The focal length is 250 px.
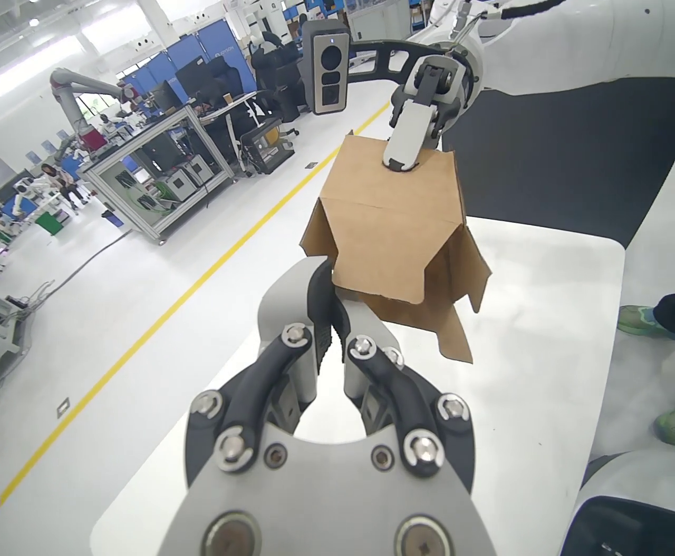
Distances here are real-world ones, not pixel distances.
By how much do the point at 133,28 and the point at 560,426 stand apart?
26.669 ft

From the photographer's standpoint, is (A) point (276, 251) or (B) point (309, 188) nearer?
(A) point (276, 251)

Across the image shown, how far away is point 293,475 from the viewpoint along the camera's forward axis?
0.062 m

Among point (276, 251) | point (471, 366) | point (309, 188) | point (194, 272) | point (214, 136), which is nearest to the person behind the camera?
point (471, 366)

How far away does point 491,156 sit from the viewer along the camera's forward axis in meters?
0.967

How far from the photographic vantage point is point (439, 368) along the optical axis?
0.410 metres

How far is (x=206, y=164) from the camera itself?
289.1cm

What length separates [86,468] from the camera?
133.1 centimetres

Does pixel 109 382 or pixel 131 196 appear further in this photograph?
pixel 131 196

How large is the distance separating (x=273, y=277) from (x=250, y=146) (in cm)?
187.2

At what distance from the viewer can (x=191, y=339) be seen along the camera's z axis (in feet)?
5.475

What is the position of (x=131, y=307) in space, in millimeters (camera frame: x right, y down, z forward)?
(-1785, 230, 2196)

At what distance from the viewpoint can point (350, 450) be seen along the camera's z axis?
0.217 feet

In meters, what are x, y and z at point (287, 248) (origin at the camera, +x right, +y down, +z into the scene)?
(-0.320, -0.250, 1.919)

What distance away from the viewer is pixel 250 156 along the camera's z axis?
2.864 m

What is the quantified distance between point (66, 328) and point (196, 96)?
109.86 inches

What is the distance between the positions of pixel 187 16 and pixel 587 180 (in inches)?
305.25

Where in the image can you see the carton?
(390, 231)
